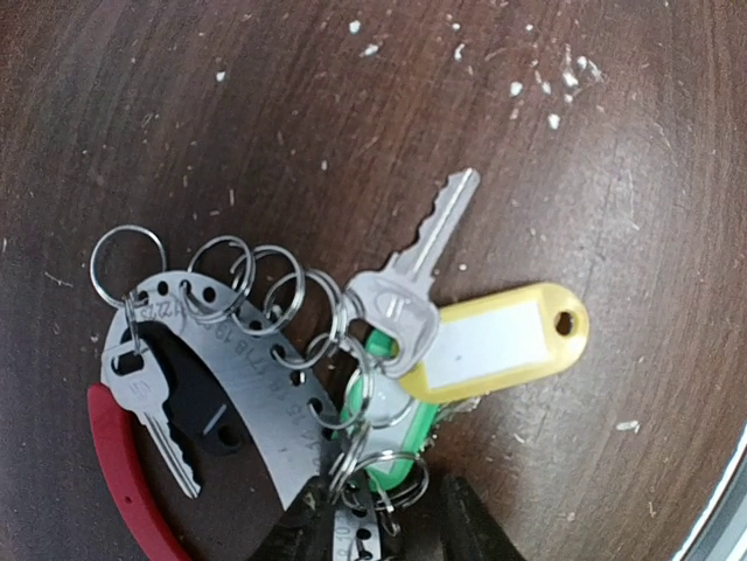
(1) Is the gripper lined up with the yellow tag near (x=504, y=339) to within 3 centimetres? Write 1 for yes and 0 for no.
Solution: 0
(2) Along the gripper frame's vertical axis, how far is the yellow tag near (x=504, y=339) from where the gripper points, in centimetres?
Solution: Up 3.9 centimetres.
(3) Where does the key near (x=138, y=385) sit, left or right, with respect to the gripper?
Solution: Left.
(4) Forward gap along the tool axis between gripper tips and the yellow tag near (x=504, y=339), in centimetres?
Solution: 1.4 centimetres.
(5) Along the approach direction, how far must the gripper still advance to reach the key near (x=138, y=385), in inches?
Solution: 0.6 inches.
